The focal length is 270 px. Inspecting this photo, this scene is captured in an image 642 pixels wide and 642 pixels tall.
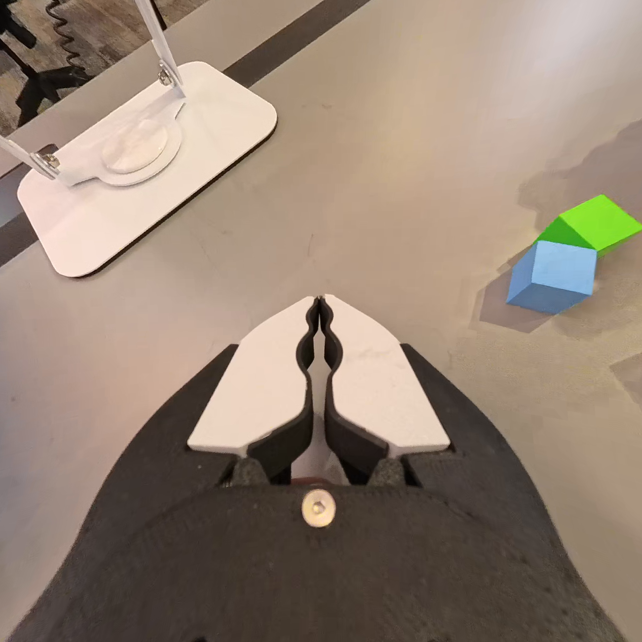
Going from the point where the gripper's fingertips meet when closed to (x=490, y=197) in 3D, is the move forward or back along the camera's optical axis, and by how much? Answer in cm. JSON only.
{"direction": "forward", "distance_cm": 3.6}

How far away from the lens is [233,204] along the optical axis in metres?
0.21

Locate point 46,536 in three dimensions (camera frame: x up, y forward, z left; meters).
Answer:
(-0.121, 0.151, 0.154)

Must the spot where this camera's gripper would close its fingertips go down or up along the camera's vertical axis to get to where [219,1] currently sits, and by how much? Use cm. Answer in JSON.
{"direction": "up", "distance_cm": 37.7}

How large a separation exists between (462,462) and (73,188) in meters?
0.35

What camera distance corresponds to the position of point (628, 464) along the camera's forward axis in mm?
122

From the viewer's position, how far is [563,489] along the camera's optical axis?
122 millimetres

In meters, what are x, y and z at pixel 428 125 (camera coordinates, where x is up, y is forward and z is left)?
(0.151, 0.208, -0.083)

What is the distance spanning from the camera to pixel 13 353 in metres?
0.20

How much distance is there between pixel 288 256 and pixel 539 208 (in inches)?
6.46

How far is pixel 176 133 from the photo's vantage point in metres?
0.24

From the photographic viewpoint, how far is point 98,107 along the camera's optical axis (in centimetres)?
29.2

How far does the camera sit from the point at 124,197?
231 mm

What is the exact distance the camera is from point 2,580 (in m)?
0.15

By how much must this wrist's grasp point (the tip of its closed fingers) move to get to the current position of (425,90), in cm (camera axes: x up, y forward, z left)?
(17.9, 7.8, -8.6)

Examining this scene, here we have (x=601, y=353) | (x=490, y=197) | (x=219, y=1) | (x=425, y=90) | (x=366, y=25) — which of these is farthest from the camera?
(x=219, y=1)

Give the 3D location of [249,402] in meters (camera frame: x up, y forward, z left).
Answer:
(-0.022, 0.073, 0.019)

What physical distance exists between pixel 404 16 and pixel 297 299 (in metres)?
0.30

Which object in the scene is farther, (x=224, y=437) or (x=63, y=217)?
(x=63, y=217)

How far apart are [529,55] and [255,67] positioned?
24.2 cm

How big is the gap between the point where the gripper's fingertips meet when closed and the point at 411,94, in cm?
20.8

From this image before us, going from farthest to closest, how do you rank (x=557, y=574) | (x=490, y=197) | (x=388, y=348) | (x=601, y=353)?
(x=490, y=197) → (x=601, y=353) → (x=388, y=348) → (x=557, y=574)

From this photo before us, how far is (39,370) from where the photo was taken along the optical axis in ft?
0.62

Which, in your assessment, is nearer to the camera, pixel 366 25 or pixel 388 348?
pixel 388 348

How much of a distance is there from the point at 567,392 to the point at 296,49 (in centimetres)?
36.6

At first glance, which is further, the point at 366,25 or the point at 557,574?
the point at 366,25

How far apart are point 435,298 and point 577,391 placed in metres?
0.08
